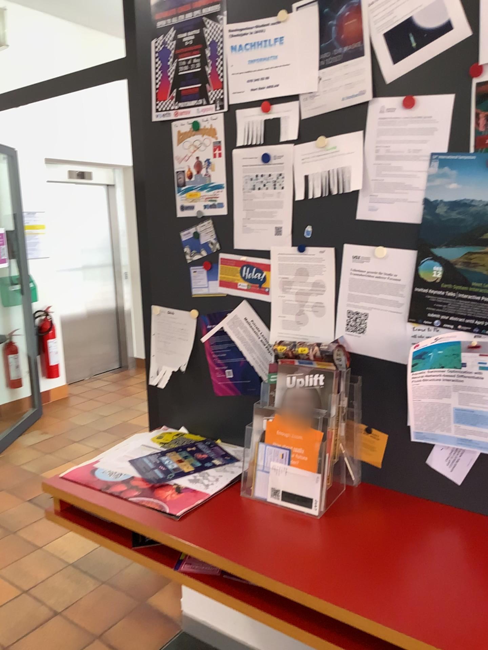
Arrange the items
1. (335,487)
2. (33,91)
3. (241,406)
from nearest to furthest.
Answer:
(335,487) < (241,406) < (33,91)

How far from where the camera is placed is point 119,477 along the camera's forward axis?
1580mm

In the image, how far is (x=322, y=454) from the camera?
1413 millimetres

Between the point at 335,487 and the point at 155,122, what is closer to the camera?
the point at 335,487

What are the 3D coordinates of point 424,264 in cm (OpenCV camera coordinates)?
(45, -13, 135)

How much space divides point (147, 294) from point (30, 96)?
161 centimetres

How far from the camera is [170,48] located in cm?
172

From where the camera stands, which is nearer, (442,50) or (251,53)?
(442,50)

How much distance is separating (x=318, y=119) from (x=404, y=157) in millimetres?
268

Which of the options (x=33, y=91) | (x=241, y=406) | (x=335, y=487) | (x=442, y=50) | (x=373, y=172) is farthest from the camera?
(x=33, y=91)

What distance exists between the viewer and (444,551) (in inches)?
47.3

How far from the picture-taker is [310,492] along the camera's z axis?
1.40 meters

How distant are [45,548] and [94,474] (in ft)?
4.91

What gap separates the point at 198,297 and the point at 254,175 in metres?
0.45

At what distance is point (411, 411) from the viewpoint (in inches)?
56.1

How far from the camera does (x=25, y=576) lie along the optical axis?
2.56 m

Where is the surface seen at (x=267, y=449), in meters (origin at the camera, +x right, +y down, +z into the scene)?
(0.07, 0.36, 1.48)

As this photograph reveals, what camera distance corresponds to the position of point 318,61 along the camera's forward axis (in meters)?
1.43

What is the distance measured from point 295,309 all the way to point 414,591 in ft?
2.62

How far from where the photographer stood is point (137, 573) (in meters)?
2.55

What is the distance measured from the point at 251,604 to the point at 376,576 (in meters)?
0.30

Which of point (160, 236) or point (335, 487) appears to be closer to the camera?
point (335, 487)

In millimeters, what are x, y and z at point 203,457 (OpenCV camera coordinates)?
(-125, 440, 1709)
